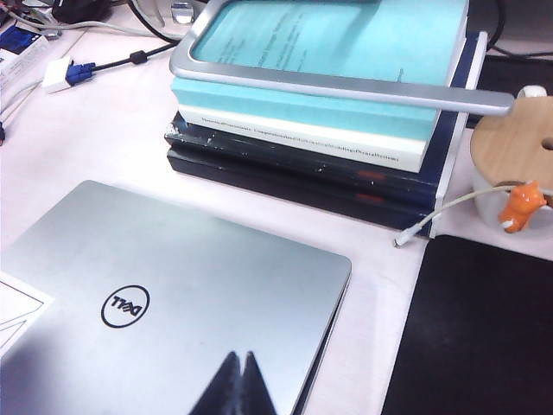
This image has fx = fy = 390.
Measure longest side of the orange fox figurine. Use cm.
The object referred to as the orange fox figurine is roughly 3.7 centimeters long.
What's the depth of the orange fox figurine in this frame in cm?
From the look of it, the orange fox figurine is 26.5 centimeters from the camera.
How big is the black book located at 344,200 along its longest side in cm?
The actual length of the black book located at 344,200 is close to 27.6 centimeters.
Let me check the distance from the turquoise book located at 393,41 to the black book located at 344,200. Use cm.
The distance separating the turquoise book located at 393,41 and the black book located at 344,200 is roughly 15.2 centimeters.
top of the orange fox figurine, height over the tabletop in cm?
The top of the orange fox figurine is 9.4 centimeters above the tabletop.
